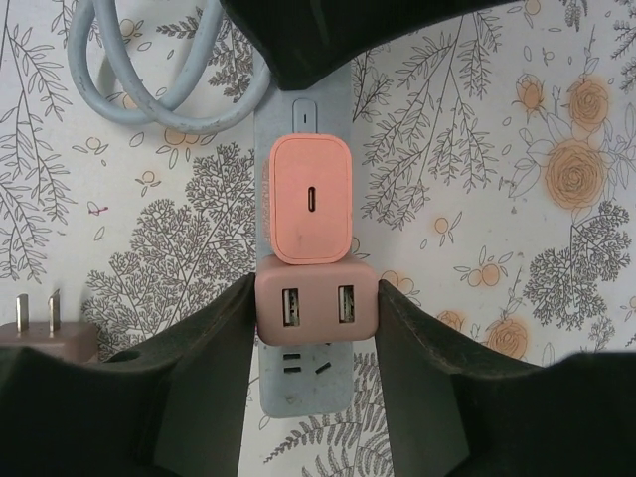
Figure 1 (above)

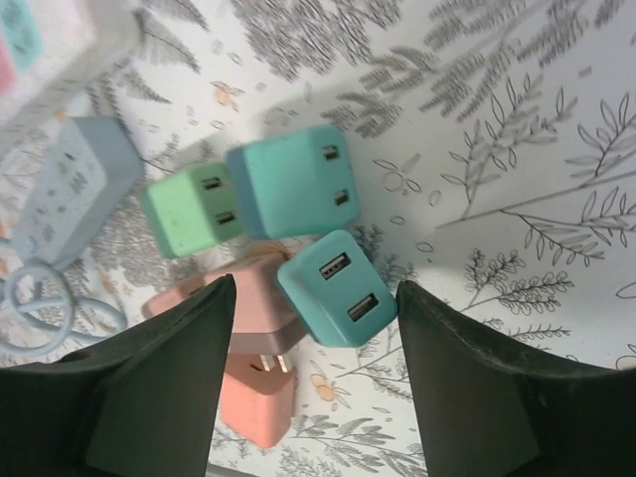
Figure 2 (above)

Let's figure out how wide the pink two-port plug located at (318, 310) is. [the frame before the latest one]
Close to 1.0 in.
